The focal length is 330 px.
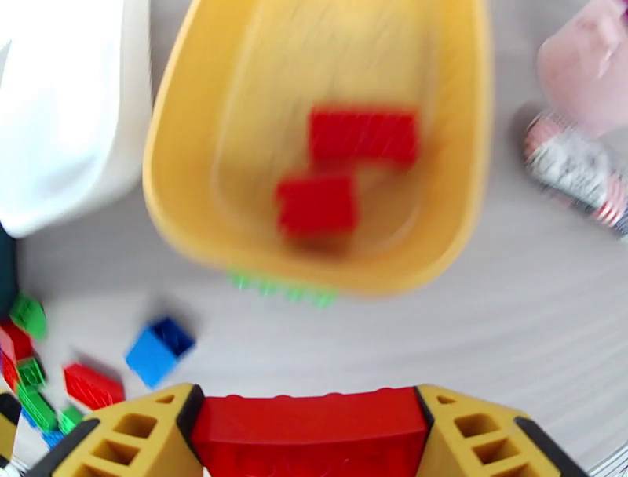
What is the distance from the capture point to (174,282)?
217mm

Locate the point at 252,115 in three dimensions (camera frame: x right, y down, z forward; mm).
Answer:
(-39, -82, 203)

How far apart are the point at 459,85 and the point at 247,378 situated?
230 mm

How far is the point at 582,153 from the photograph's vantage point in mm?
155

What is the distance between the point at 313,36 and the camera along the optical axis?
19.6cm

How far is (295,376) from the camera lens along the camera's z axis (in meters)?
0.21

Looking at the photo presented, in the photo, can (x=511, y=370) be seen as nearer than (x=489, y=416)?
No

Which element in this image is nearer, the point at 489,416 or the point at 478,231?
the point at 489,416

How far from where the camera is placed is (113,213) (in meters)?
0.22

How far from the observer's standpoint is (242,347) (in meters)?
0.21

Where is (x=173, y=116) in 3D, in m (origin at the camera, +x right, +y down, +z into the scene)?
(-0.074, -0.067, 0.156)

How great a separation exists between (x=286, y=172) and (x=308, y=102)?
0.05 m

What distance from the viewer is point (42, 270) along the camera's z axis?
0.23 metres

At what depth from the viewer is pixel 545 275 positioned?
0.19 m

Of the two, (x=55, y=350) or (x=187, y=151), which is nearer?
(x=187, y=151)

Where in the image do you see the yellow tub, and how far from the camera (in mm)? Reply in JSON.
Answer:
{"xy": [459, 204], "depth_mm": 141}

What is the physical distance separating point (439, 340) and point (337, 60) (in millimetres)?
198

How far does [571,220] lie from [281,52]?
0.797 feet
